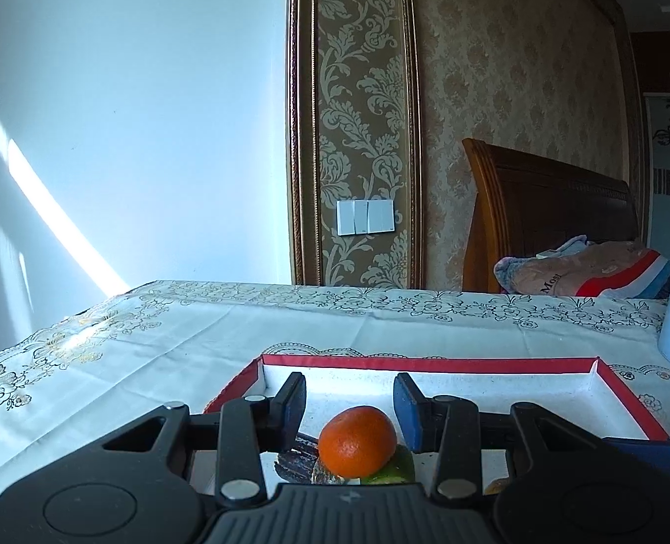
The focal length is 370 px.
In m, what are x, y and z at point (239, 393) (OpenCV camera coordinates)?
(-0.077, 0.096, 0.279)

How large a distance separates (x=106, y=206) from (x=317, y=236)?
52.9 centimetres

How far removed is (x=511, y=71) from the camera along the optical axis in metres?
1.248

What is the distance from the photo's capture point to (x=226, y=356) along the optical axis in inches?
15.49

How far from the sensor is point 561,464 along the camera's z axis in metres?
0.057

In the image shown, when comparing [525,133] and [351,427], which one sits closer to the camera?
[351,427]

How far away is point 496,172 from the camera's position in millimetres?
1146

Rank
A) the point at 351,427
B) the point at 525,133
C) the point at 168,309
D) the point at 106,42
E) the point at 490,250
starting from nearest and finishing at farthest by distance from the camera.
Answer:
the point at 351,427 < the point at 168,309 < the point at 106,42 < the point at 490,250 < the point at 525,133

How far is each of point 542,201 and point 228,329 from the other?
1.305 metres

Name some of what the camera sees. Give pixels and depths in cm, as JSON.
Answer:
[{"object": "floral tablecloth", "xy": [106, 349], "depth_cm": 40.1}, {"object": "red-rimmed white tray", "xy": [624, 393], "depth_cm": 21.7}, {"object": "orange mandarin", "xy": [357, 441], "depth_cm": 17.1}, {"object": "folded cloth", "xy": [585, 272], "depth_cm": 101.3}]

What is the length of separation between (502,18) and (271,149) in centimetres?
121.4

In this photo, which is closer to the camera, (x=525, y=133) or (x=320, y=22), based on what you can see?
(x=320, y=22)

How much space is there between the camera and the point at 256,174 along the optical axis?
865 mm

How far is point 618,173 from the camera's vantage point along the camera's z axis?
1.931m

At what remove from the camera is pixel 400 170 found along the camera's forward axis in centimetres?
100.6

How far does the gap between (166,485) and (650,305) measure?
727 mm

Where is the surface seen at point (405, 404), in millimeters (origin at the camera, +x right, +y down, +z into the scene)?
(23, 44, 116)

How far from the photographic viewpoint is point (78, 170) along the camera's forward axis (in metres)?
0.694
